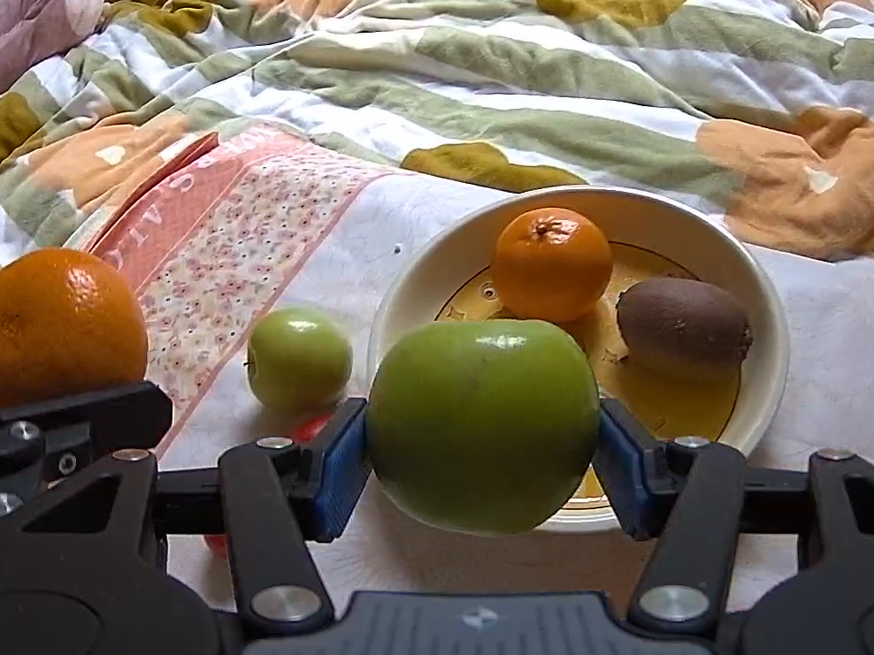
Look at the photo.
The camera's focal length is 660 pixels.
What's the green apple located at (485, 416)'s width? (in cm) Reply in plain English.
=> Best guess: 4.4 centimeters.
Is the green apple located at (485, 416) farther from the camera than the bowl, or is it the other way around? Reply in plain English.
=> The bowl, it's more distant.
